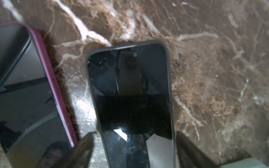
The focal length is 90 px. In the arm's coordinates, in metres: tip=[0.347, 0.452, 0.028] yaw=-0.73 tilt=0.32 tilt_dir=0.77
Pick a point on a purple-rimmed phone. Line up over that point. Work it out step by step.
Purple-rimmed phone: at (26, 87)
Going straight down, the gripper lands at: (133, 134)
Error right in the picture ≈ -0.096 m
Error up in the picture ≈ 0.048 m
Picture right, in the arm's axes = (cos(yaw), sin(yaw)) = (cos(-0.73), sin(-0.73)) = (0.745, -0.667)
Picture up, in the arm's axes = (-sin(yaw), cos(yaw)) = (0.667, 0.745)
Move = error right × picture right + error up × picture up = -0.096 × (0.745, -0.667) + 0.048 × (0.667, 0.745) = (-0.040, 0.100) m
Goal = tip + move = (0.347, 0.452) + (-0.040, 0.100) = (0.307, 0.552) m
Distance to move = √((-0.040)² + 0.100²) = 0.108 m
Lined up before the move (within 0.02 m)? 0.108 ≥ 0.02, so no
